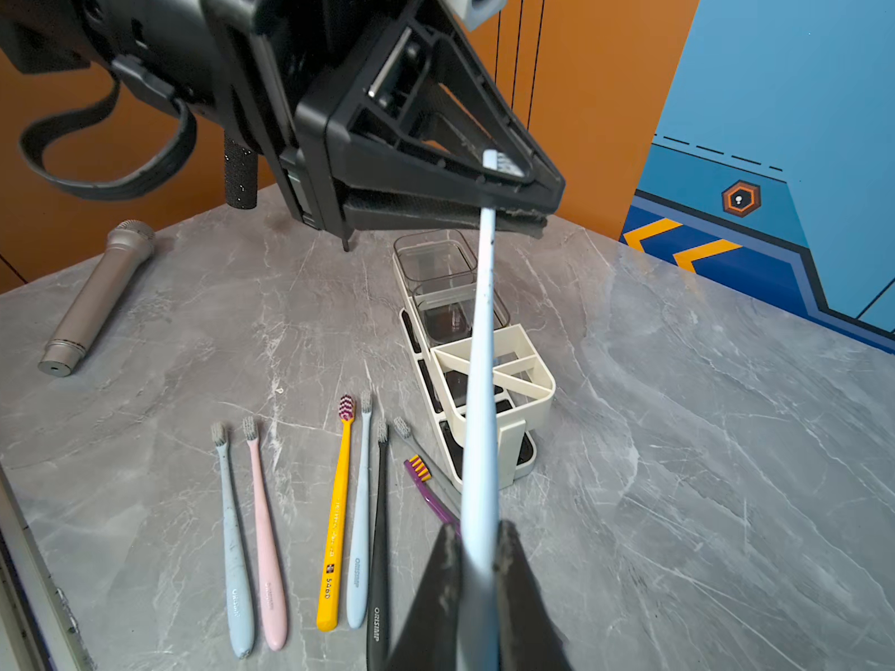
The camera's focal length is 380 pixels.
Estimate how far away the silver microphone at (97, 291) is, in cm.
47.2
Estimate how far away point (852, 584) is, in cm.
30.3
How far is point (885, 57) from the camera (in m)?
0.374
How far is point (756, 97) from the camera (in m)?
0.447
